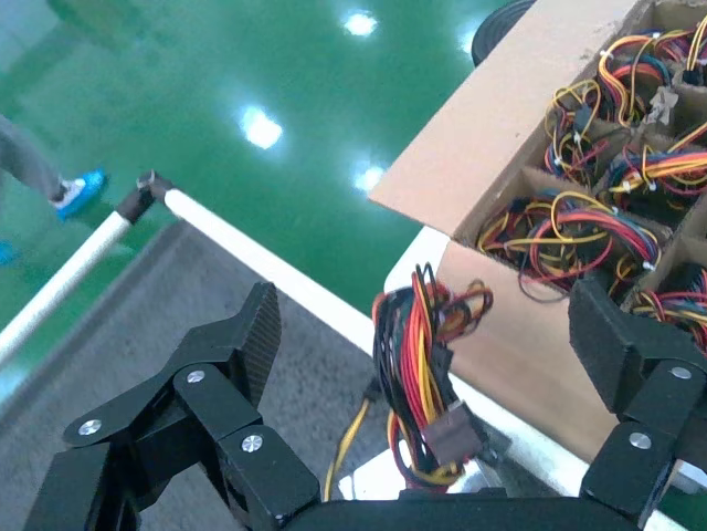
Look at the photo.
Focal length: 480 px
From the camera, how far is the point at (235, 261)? The z-distance from the camera to the point at (235, 261) is 67.0 cm.
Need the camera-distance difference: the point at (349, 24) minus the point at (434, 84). The extra depth of the point at (349, 24) over the point at (434, 84) is 30.5 cm.
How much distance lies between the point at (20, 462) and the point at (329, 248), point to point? Going straight from the point at (20, 462) to the point at (329, 248) covers 111.9 cm.
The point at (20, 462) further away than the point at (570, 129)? yes
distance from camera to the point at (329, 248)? The camera's distance to the point at (329, 248) comes out to 166.2 cm.
